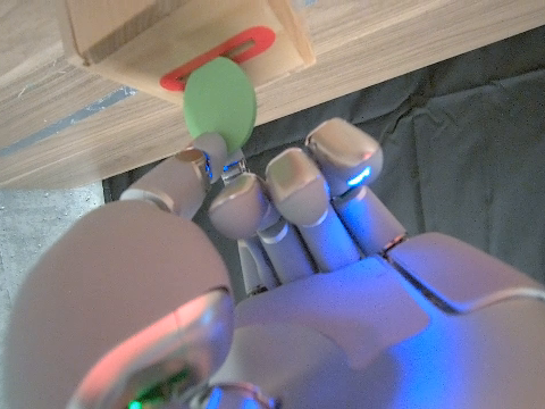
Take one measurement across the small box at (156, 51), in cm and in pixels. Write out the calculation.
Actual size ≈ 11.3 cm
Edges: (66, 51), (311, 51)
Apparent size = 311 − 66 = 245 px
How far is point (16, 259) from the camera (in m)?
0.581
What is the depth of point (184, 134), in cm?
48.3
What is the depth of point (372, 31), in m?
0.293
